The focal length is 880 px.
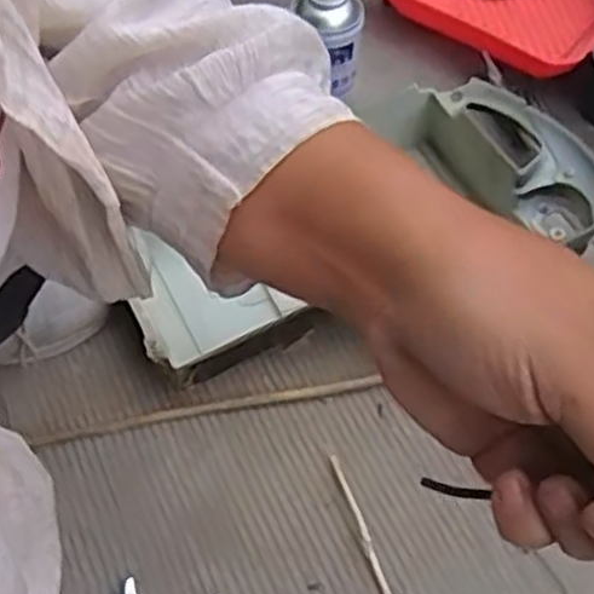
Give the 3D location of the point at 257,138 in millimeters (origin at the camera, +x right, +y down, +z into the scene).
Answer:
(-14, -55, 310)

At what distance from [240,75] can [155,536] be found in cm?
42.4

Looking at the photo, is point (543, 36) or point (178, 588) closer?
point (178, 588)

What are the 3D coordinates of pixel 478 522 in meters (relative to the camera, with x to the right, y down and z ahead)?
(0.134, 0.168, 0.661)

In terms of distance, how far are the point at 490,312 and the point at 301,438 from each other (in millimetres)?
464

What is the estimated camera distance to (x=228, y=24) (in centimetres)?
32.3

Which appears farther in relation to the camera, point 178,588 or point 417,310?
point 178,588

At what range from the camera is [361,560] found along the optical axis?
0.64 meters

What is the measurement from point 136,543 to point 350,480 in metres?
0.17

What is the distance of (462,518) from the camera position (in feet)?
2.17

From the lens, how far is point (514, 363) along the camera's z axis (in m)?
0.25

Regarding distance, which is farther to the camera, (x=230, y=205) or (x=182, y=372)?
(x=182, y=372)

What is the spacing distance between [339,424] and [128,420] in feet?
0.56

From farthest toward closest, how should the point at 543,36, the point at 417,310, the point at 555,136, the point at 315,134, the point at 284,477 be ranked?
the point at 543,36, the point at 555,136, the point at 284,477, the point at 315,134, the point at 417,310

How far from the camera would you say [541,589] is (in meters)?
0.64

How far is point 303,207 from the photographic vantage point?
304 millimetres

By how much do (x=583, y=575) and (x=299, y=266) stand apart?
43.7 cm

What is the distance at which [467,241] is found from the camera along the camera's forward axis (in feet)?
0.88

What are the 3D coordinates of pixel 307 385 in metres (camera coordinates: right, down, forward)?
(0.008, 0.074, 0.737)

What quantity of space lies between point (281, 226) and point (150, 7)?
10.1cm

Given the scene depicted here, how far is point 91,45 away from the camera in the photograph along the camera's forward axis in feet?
1.04

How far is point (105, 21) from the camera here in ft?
1.03

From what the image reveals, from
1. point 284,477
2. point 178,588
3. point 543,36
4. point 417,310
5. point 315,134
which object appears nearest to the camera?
point 417,310
